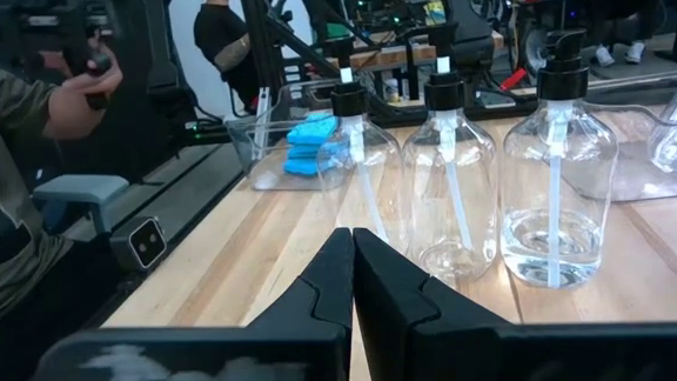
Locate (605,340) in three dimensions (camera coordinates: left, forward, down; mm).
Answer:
(-24, 36, 14)

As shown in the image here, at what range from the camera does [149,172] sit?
2.857 metres

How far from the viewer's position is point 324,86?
72.1 centimetres

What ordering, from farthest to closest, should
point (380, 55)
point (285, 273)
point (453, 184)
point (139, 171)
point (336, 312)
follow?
point (139, 171) > point (380, 55) > point (285, 273) > point (453, 184) > point (336, 312)

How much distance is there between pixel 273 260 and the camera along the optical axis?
394mm

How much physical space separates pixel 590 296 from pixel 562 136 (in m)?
0.125

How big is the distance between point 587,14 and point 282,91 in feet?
12.728

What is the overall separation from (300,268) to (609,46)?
14.264ft

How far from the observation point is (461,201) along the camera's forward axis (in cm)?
28.2

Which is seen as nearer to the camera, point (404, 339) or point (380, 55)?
point (404, 339)

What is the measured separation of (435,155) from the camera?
26.9 centimetres

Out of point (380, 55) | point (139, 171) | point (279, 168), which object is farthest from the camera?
point (139, 171)

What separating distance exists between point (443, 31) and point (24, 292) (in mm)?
598

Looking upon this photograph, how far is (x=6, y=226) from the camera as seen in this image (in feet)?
1.600

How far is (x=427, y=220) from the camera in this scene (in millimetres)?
296

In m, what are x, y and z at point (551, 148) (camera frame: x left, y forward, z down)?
(-0.146, 0.266, -0.029)

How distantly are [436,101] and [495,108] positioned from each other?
0.464 m

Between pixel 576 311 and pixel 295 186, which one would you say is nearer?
pixel 576 311

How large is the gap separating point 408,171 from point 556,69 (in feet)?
0.387

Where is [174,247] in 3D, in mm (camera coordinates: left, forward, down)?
(196, 449, 68)

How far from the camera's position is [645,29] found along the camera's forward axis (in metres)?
3.525

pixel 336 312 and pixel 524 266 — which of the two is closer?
pixel 336 312

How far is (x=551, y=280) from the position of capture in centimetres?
30.5
